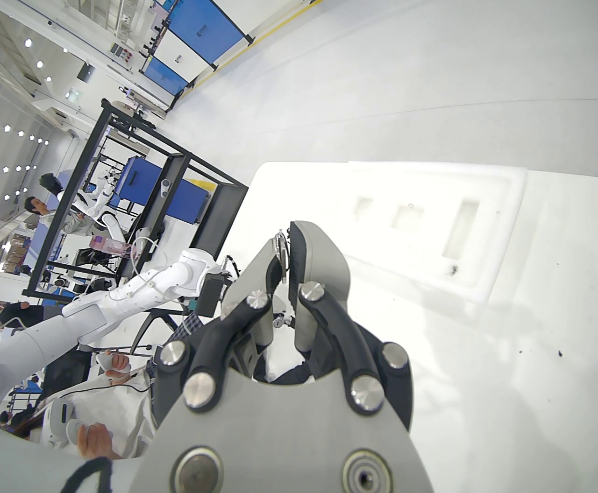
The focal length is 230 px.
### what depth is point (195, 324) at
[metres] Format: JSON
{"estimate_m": 0.846}

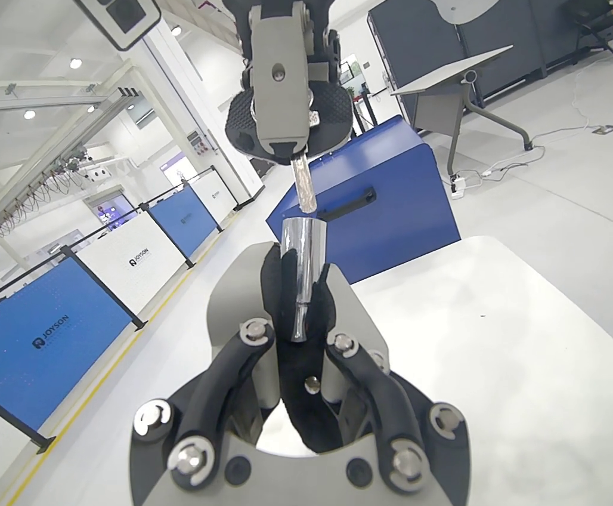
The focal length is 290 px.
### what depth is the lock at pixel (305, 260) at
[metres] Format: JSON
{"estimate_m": 0.125}

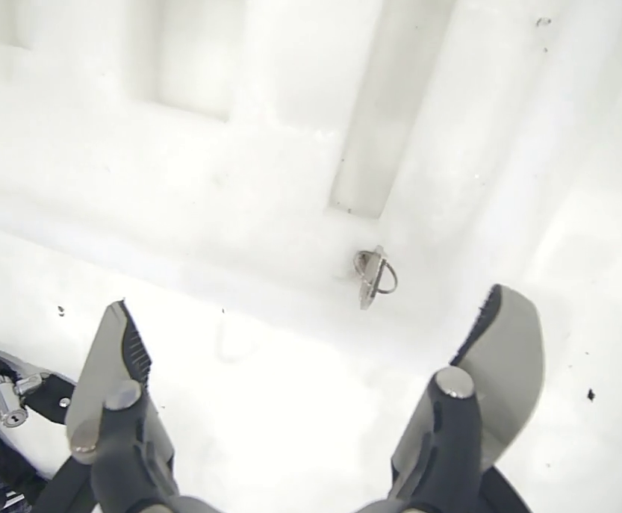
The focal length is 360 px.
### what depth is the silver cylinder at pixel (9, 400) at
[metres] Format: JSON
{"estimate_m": 0.256}

